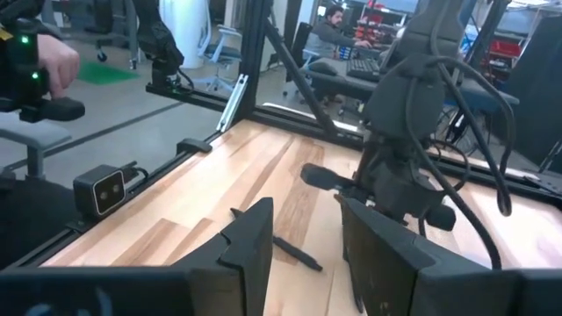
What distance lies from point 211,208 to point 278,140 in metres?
0.29

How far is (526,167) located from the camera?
10.998 feet

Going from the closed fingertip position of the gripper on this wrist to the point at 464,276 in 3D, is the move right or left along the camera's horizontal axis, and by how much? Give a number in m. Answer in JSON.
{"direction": "right", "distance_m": 0.019}

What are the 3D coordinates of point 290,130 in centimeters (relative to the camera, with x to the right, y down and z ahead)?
(2.0, -7.2, 70.7)

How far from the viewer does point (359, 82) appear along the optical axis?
115.8 cm

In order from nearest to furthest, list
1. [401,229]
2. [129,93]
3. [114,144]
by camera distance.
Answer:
[401,229], [114,144], [129,93]

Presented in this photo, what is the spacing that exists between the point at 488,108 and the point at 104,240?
1.30 meters

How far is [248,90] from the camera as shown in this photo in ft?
2.26

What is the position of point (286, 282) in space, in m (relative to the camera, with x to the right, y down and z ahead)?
(0.005, 0.133, 0.308)

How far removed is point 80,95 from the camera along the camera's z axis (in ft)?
9.70

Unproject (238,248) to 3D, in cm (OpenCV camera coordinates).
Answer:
(-1.0, 2.1, 6.6)

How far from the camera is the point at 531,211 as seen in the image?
572mm

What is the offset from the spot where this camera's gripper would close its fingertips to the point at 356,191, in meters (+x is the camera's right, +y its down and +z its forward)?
(0.081, 0.021, 0.238)

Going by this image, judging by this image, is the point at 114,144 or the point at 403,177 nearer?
the point at 403,177

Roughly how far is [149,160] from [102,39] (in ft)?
11.91

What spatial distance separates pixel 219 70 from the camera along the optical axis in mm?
3803

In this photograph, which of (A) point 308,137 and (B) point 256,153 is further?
(A) point 308,137

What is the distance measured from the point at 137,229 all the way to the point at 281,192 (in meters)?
0.21

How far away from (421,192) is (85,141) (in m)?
2.49

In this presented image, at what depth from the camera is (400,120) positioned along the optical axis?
27.7 cm

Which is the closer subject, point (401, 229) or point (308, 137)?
point (401, 229)

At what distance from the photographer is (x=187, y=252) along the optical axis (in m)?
0.32

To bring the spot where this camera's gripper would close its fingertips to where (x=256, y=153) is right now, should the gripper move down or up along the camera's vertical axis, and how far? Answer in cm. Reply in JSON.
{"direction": "up", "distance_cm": 3.1}

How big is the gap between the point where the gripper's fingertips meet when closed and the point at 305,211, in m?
0.33

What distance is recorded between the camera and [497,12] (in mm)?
1263

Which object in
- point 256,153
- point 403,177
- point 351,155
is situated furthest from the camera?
point 351,155

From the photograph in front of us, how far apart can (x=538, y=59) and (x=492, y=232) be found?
4397mm
